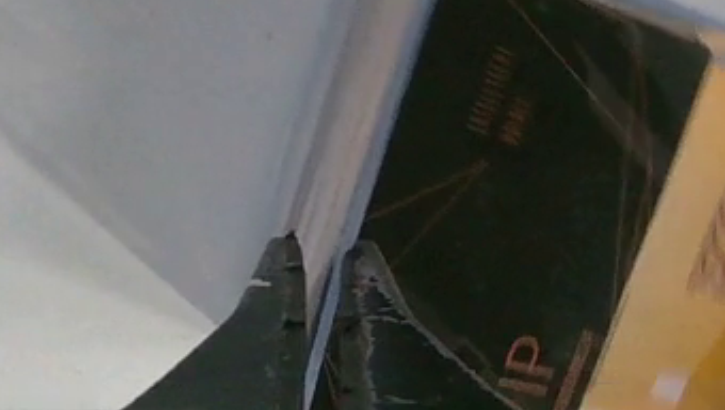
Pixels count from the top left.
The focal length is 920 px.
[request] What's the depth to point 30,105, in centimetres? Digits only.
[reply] 17.5
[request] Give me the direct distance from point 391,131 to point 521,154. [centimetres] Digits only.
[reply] 2.7
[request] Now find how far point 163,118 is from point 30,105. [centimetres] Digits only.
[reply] 2.5
